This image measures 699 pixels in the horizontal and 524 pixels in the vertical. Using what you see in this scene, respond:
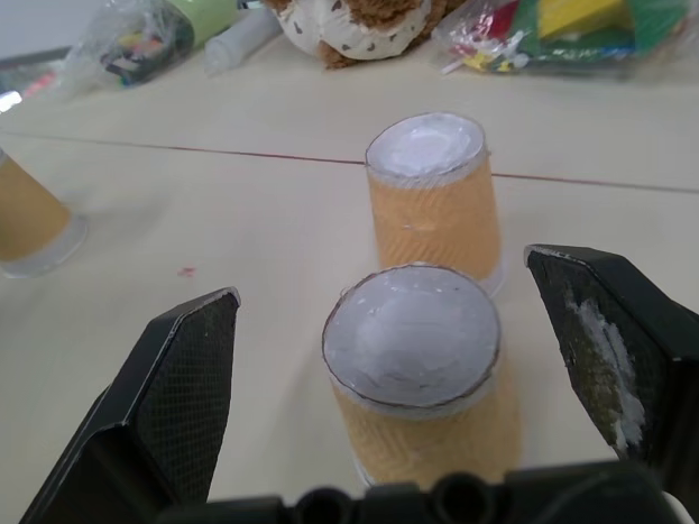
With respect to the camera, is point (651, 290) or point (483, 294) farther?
point (483, 294)

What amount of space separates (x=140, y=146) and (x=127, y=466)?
416 mm

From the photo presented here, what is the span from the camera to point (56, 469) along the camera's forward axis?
5.5 cm

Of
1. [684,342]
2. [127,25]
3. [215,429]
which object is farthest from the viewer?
[127,25]

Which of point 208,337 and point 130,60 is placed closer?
point 208,337

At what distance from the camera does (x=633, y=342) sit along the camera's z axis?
65 mm

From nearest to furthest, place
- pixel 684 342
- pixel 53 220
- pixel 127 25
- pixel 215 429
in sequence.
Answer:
pixel 684 342
pixel 215 429
pixel 53 220
pixel 127 25

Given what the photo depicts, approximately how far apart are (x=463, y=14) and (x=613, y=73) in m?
0.135

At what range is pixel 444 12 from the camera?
422 mm

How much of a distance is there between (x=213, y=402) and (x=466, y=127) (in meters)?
0.156

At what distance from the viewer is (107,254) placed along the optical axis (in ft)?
0.996

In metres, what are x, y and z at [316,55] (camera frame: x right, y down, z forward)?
(-0.033, -0.210, 0.448)

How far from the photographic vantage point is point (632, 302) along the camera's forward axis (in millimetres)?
66

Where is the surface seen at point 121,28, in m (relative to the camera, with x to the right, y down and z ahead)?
(-0.292, -0.300, 0.556)

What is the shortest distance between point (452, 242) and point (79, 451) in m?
0.162

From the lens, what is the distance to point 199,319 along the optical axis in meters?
0.081

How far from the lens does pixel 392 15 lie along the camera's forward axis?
0.385 meters

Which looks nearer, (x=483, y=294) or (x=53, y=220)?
(x=483, y=294)

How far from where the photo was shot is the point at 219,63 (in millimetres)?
528

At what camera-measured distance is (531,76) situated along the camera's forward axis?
0.361m

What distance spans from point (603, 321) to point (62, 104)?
63.1 cm

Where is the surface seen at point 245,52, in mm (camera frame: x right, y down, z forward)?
(-129, -259, 540)

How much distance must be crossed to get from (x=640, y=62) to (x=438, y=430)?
355 millimetres
